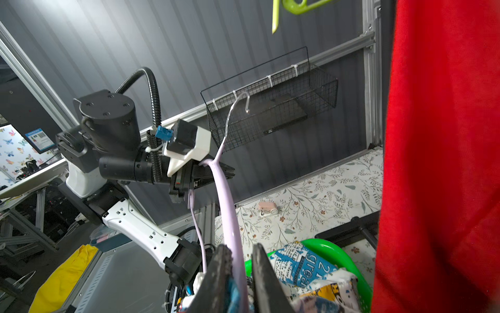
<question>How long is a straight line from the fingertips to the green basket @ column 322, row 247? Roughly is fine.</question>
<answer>35 cm</answer>
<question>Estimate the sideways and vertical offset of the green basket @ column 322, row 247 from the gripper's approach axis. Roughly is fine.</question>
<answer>right: 17 cm, down: 24 cm</answer>
